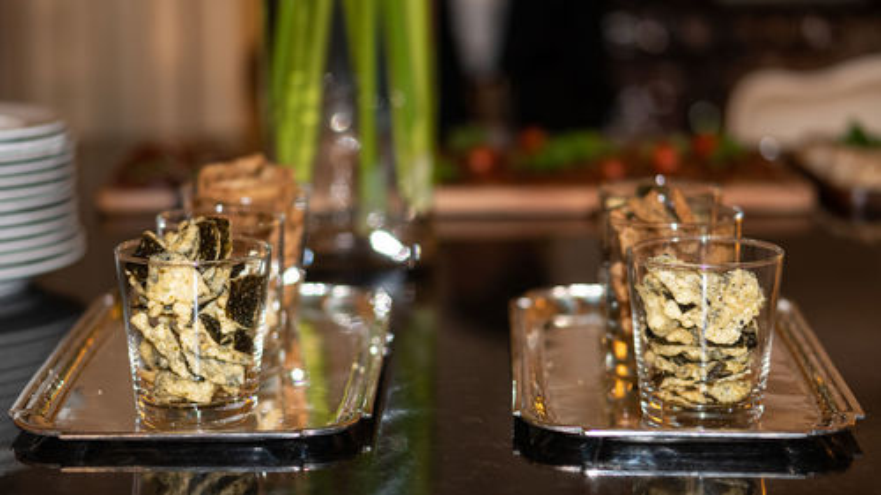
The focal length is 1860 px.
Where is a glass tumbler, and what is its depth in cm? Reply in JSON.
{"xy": [703, 328], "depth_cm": 92.7}
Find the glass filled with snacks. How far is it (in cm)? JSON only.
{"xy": [194, 323], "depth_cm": 93.2}
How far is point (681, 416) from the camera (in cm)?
94.2
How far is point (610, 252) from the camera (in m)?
1.08
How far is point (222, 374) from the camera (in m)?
0.94
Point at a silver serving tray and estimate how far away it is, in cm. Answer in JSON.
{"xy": [284, 393], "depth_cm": 100.9}
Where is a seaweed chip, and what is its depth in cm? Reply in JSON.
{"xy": [245, 300], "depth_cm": 94.5}
